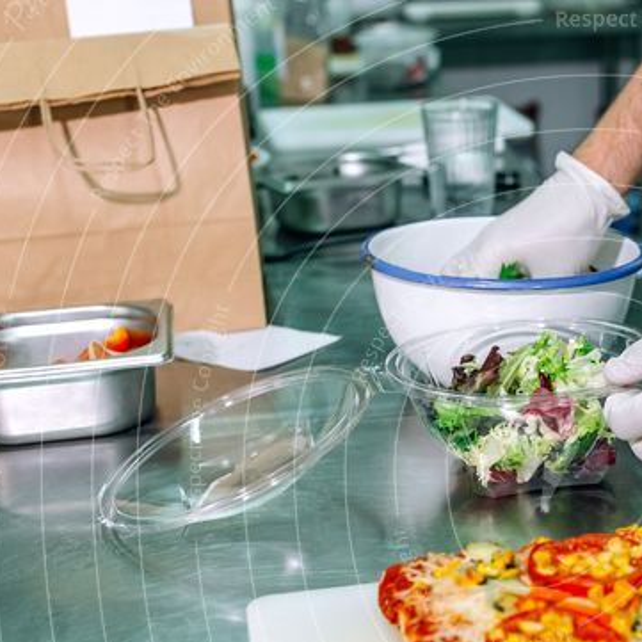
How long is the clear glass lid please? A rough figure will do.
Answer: roughly 19 cm
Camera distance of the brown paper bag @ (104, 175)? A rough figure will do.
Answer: roughly 144 cm
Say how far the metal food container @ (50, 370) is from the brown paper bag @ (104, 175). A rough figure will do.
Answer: roughly 22 cm
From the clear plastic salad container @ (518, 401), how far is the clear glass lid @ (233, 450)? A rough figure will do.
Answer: roughly 22 cm
